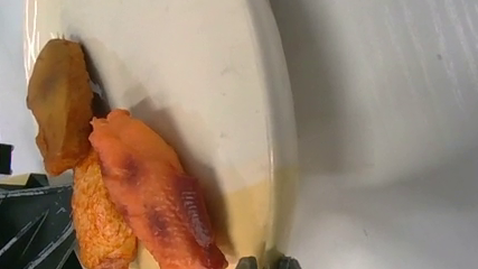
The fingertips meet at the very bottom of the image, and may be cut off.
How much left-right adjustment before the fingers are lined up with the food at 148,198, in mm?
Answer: Left 48 mm
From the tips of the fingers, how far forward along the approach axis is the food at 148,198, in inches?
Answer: 1.6 in
